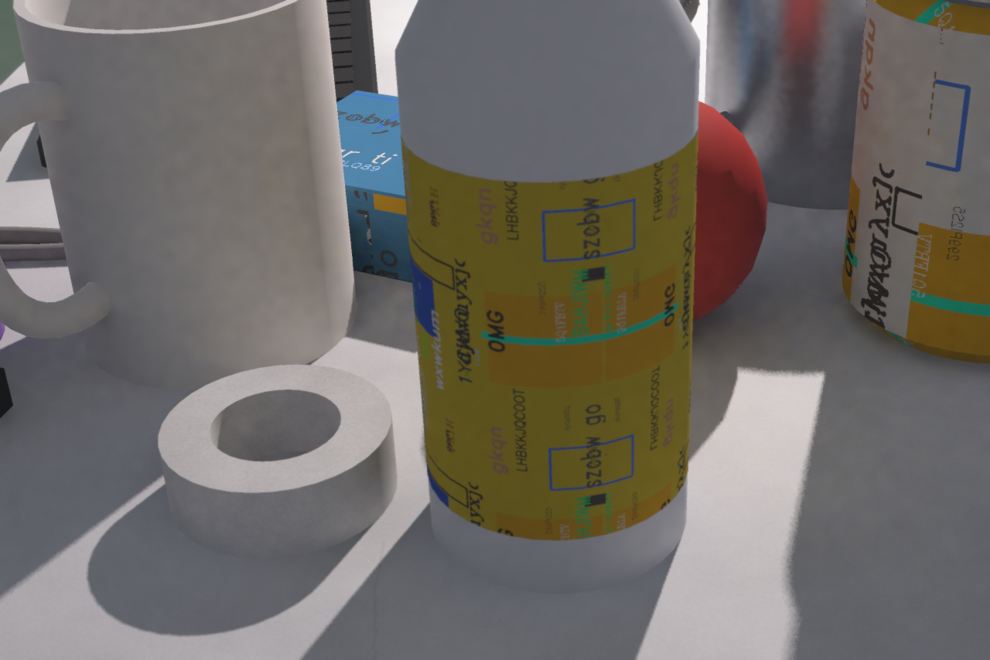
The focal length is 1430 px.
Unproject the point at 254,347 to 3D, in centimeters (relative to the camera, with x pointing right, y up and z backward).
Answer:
(-6.7, -0.5, -39.9)

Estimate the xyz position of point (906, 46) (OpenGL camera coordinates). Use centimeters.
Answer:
(10.5, 7.2, -36.5)

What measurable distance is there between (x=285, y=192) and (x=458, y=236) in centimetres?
11.5

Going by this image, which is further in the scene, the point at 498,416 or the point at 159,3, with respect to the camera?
the point at 159,3

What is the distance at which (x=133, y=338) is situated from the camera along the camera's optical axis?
39.8 centimetres

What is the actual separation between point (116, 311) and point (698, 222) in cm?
16.1

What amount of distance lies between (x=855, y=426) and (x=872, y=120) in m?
0.084

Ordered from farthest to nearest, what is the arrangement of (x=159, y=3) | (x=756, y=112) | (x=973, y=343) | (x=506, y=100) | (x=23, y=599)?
(x=756, y=112) → (x=159, y=3) → (x=973, y=343) → (x=23, y=599) → (x=506, y=100)

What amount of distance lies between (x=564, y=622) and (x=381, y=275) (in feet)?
0.573

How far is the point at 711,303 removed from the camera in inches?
15.69

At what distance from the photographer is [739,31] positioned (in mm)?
477

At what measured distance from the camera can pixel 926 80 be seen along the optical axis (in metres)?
0.363

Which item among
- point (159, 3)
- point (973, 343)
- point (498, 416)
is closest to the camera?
point (498, 416)

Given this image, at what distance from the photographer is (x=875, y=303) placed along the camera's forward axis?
1.325 feet

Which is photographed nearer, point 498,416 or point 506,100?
point 506,100

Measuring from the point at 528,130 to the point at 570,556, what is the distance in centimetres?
10.0

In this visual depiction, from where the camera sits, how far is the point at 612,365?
0.292m

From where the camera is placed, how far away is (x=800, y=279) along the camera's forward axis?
1.458 ft

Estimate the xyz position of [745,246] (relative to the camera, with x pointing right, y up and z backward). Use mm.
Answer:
(69, 23, -392)

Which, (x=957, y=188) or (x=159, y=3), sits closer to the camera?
(x=957, y=188)

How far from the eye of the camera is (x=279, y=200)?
38.5 cm

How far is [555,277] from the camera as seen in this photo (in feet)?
0.918

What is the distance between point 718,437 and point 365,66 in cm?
28.5
